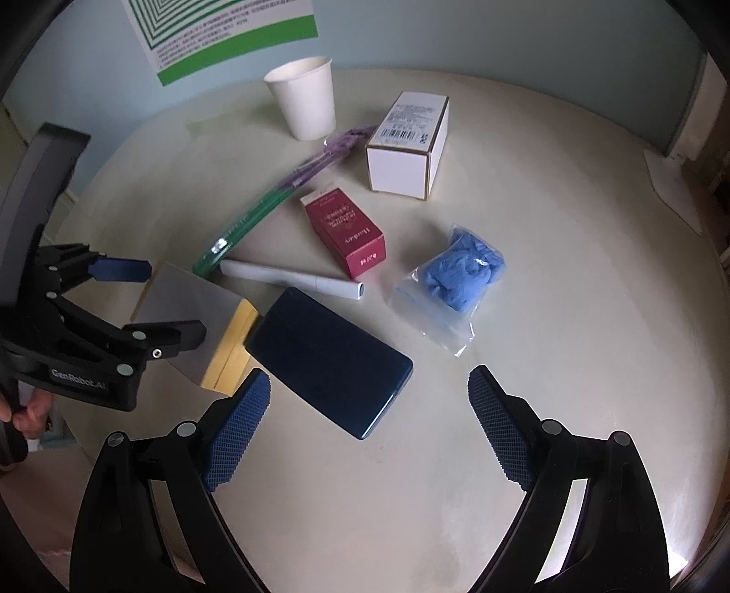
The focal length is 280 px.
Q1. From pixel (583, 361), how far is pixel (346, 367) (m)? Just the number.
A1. 0.15

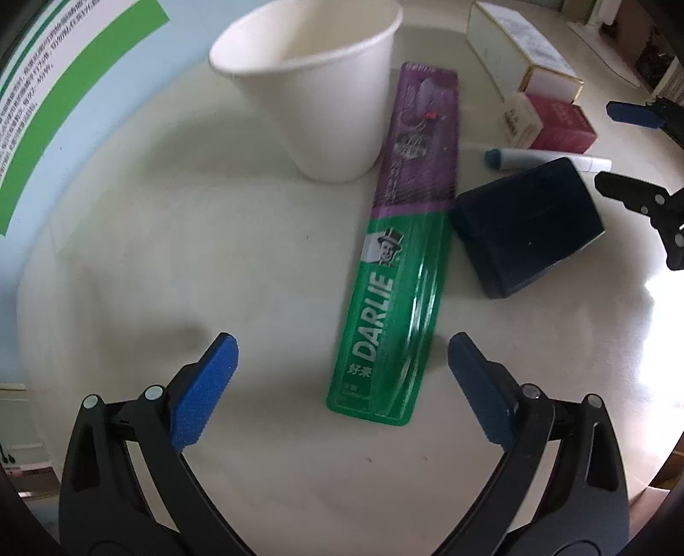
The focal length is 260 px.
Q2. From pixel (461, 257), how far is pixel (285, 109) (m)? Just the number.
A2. 0.10

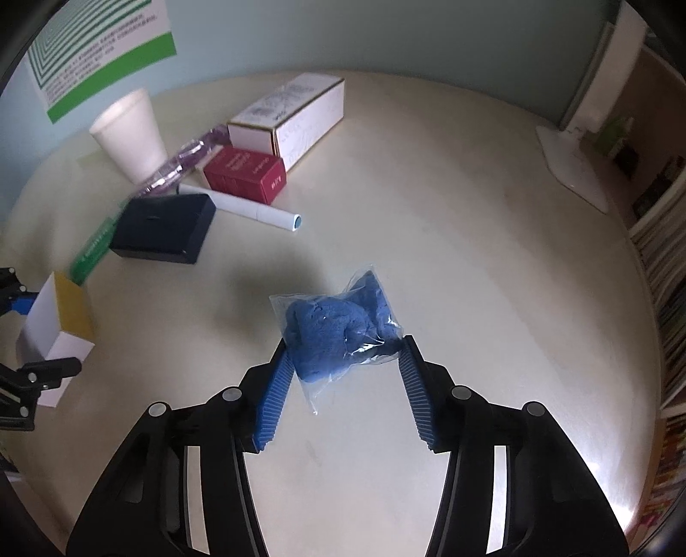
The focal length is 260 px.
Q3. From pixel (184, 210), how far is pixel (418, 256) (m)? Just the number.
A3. 0.16

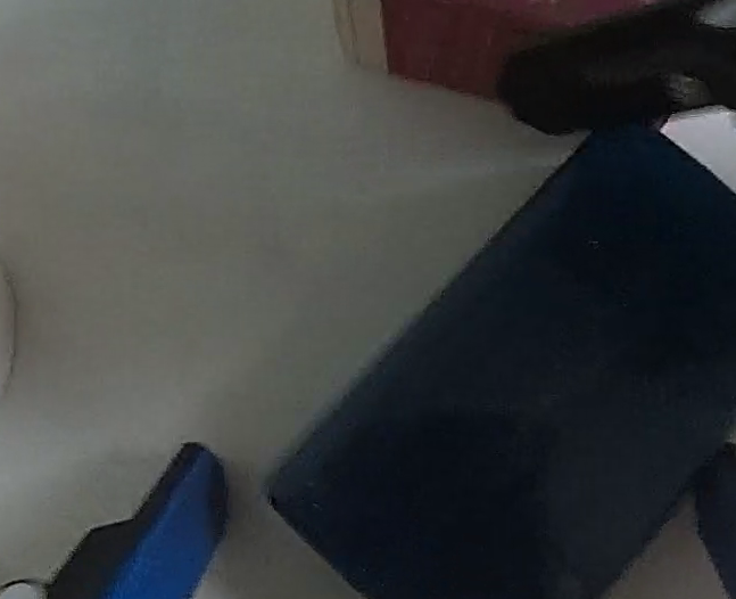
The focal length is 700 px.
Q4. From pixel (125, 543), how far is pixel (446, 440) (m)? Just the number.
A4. 0.05

